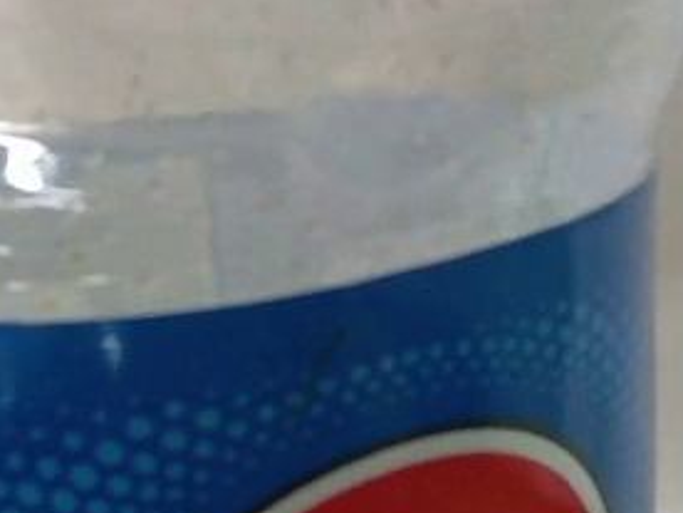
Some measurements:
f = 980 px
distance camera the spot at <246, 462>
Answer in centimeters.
4.9 centimeters
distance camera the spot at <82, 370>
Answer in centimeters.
4.7 centimeters
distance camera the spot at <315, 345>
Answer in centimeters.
4.9 centimeters
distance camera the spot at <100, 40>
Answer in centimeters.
20.5 centimeters
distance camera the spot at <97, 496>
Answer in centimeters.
4.8 centimeters
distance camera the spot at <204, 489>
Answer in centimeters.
4.8 centimeters
